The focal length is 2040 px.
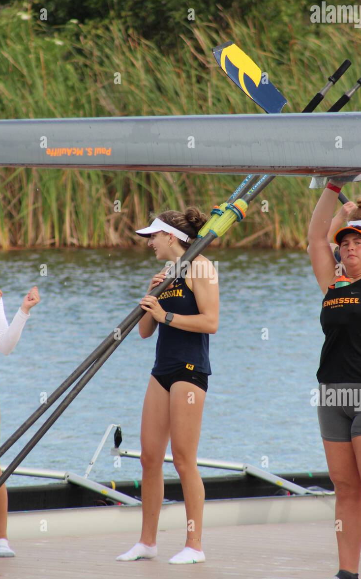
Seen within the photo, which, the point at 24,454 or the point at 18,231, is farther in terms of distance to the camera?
the point at 18,231

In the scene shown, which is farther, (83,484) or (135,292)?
(135,292)

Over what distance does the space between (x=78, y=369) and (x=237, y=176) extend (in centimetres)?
2478

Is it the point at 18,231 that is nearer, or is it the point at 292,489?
the point at 292,489

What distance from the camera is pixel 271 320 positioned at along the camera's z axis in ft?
108

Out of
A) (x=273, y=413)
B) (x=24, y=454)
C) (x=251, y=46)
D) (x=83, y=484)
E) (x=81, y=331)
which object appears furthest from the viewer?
(x=251, y=46)

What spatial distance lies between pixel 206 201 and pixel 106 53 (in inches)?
266

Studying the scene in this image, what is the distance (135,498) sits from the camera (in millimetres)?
13015

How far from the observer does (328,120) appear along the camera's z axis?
6417 mm

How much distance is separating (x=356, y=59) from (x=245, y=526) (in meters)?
23.5

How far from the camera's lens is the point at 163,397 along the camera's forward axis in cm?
992

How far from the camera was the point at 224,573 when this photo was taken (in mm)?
9637

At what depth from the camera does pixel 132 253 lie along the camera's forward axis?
3788cm

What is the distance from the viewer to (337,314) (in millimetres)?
8434

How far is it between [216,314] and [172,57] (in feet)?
99.0

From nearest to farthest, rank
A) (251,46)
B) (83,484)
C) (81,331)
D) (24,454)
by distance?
1. (24,454)
2. (83,484)
3. (81,331)
4. (251,46)

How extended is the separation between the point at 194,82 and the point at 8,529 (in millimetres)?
24189

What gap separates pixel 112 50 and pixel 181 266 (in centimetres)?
2933

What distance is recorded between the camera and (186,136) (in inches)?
253

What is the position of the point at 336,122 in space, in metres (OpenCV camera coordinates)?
(0.49, -0.53, 6.40)

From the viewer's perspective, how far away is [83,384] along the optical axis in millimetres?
9408

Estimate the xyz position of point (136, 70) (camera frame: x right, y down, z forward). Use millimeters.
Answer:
(-766, -3866, 35856)

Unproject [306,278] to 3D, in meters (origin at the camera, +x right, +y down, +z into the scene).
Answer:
(2.32, -0.20, 37.61)
